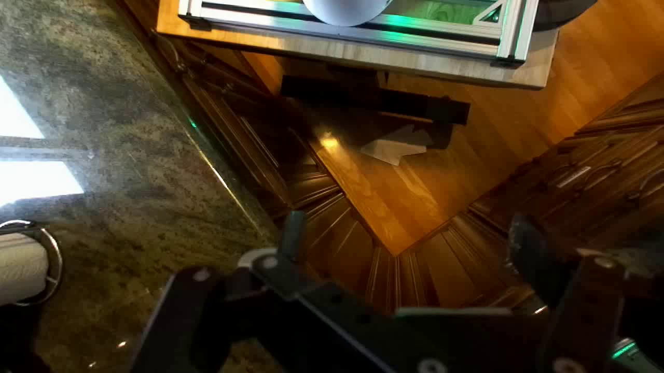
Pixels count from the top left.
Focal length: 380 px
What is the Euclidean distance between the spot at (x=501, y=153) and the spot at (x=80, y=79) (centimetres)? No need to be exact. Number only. 125
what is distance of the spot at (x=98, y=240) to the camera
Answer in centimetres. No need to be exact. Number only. 54
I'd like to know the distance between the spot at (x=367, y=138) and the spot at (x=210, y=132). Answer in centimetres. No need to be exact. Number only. 93
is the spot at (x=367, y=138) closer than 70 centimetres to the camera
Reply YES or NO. NO
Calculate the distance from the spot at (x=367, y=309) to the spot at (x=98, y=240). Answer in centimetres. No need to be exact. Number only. 56
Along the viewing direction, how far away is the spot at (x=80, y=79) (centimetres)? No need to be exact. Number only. 52
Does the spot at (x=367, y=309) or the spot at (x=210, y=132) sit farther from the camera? spot at (x=210, y=132)
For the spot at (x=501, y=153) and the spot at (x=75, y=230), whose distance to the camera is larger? spot at (x=501, y=153)
